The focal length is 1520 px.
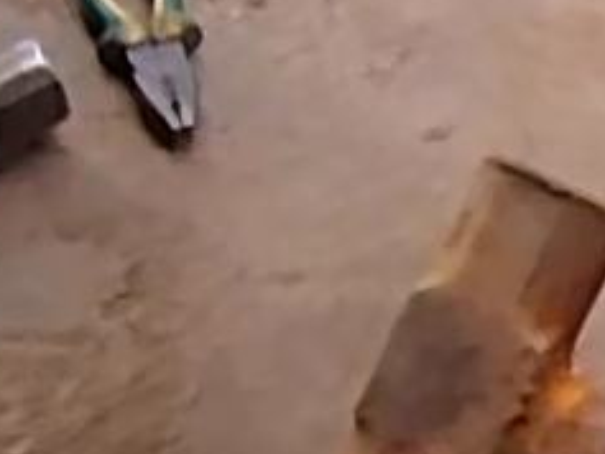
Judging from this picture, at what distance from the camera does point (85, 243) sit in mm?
687

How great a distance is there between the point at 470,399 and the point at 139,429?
0.979 feet

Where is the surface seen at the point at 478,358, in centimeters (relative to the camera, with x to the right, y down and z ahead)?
(3.9, 2.9, 33.7)

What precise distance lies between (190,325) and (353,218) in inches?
3.83

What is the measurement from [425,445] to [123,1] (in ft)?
1.668

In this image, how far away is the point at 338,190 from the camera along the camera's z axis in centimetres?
71.3

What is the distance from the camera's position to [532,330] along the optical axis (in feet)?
1.103

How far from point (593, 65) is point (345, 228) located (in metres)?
0.185

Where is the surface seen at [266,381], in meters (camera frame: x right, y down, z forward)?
(-0.015, 0.064, 0.635)

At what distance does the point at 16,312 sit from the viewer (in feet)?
2.152

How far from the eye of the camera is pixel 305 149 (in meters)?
0.738

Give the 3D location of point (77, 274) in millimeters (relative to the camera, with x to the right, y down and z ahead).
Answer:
(-100, 21, 674)

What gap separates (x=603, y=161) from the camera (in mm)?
729

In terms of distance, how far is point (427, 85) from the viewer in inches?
30.67

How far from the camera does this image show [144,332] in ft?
2.138

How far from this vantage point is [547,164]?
0.738 metres

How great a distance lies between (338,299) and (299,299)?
1.7 centimetres

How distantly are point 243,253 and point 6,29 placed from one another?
222 mm
